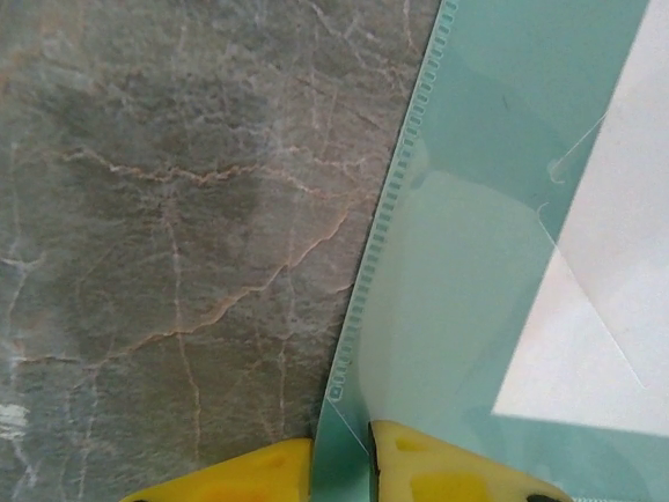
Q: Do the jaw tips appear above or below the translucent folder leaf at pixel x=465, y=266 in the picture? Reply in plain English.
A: The jaw tips appear below the translucent folder leaf at pixel x=465, y=266 in the picture.
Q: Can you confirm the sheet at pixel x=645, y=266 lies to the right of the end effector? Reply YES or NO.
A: YES
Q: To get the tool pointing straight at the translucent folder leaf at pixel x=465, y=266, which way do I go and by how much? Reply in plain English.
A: You point straight at the translucent folder leaf at pixel x=465, y=266 after moving 26 mm right and 34 mm up.
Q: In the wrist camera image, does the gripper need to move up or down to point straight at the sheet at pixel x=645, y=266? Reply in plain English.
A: In the wrist camera image, pointing straight at the sheet at pixel x=645, y=266 requires the gripper to move up.
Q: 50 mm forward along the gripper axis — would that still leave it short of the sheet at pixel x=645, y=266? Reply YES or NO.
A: NO
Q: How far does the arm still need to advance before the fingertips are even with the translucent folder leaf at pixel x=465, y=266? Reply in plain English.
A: Moving straight along its axis, the tool tip reaches the level of the translucent folder leaf at pixel x=465, y=266 after 16 mm.
